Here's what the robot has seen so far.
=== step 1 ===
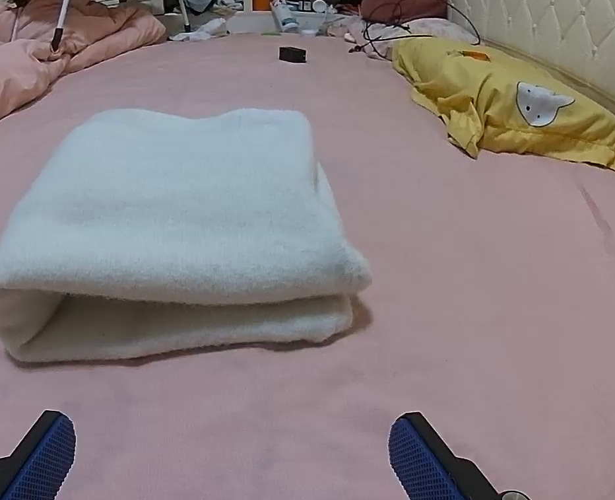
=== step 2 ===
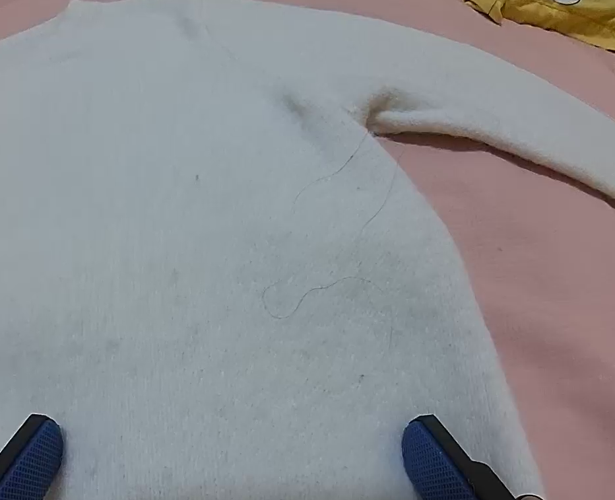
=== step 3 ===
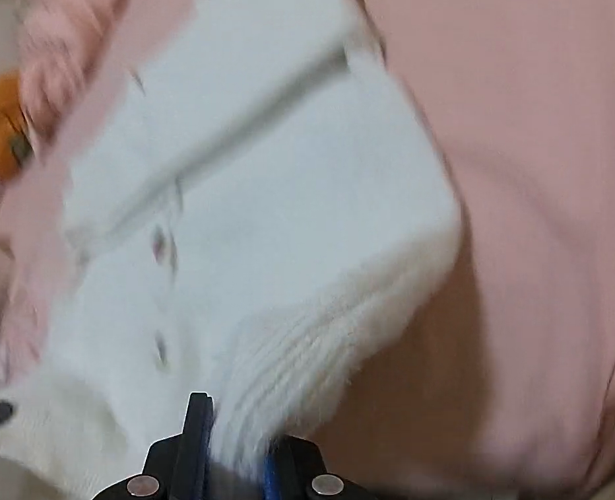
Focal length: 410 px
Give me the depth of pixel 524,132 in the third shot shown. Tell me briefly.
It's roughly 17.7 cm from the lens.
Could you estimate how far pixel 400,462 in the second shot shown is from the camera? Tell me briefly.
It's roughly 9.4 cm from the lens.
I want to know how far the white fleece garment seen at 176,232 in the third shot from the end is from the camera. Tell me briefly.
Maybe 21.5 cm.
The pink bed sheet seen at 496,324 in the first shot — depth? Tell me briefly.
25.6 cm or so.
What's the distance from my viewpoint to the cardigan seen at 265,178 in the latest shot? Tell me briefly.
28.4 cm.
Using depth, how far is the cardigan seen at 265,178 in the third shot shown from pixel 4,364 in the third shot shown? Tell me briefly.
That's roughly 83.4 cm.
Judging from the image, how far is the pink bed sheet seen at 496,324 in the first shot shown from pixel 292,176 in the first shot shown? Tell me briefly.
I'd say 16.9 cm.
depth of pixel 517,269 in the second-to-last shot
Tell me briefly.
14.7 cm from the camera.
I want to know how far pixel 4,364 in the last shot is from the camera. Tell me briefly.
70.8 cm or so.
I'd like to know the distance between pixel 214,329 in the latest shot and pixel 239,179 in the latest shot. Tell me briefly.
approx 11.3 cm
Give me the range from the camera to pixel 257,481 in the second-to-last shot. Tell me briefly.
Looks like 8.8 cm.
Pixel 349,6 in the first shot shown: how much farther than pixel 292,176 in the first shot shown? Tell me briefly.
135.0 cm, approximately.
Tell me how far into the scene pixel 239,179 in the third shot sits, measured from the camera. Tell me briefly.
It's 30.2 cm away.
